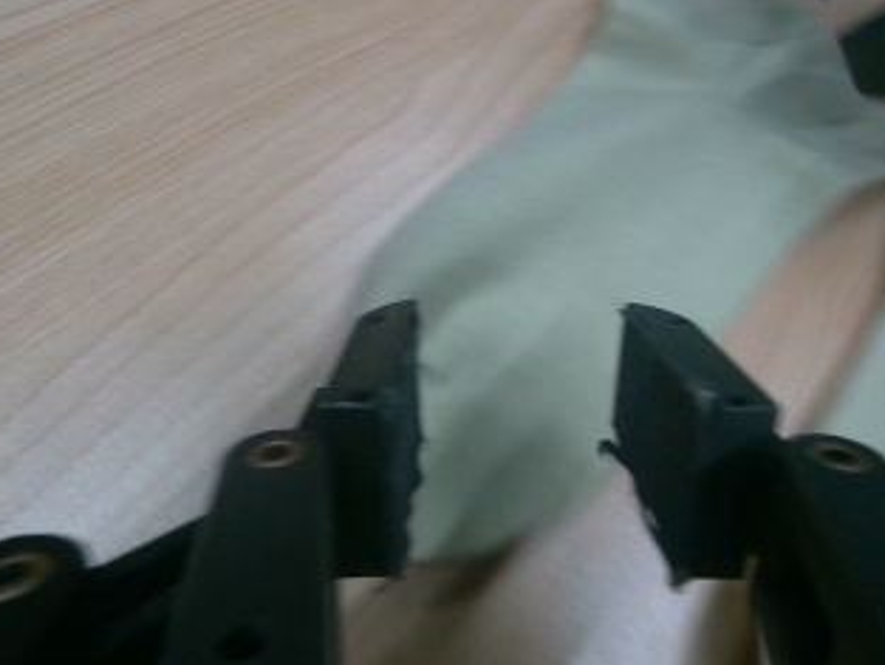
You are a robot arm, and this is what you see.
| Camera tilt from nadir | 26 deg |
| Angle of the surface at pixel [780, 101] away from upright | 87 deg |
